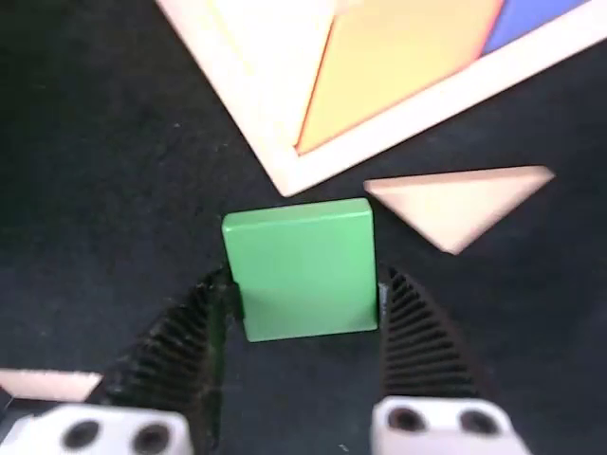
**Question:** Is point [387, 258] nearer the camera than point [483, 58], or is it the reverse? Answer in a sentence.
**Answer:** Between point [387, 258] and point [483, 58], the one closer to the camera is point [483, 58].

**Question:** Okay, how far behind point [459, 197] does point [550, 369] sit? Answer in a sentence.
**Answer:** Relative to the camera, point [550, 369] is deeper than point [459, 197] by 49 mm.

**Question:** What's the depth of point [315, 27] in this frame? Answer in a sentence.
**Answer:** Along the camera's viewing axis, point [315, 27] is 122 mm out.

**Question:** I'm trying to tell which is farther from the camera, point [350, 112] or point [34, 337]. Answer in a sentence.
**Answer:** Of point [350, 112] and point [34, 337], the more distant from the viewpoint is point [34, 337].

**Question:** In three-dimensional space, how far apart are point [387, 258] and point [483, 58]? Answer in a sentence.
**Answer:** Point [387, 258] and point [483, 58] are 74 mm apart.

